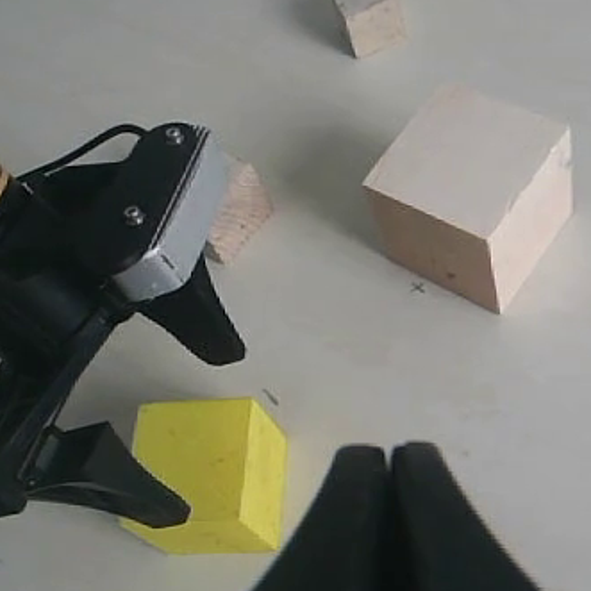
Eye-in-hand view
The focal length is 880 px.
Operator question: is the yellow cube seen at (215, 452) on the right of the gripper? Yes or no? No.
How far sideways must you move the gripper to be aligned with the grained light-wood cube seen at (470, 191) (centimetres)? right by 5.0
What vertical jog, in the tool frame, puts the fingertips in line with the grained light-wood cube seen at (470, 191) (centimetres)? down by 4.7
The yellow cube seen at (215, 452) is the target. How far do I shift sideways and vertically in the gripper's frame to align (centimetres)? left by 7.6; down by 15.6
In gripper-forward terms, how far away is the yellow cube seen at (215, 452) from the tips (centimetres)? 26.2
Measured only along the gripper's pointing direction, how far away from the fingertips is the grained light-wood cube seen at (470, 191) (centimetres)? 33.1
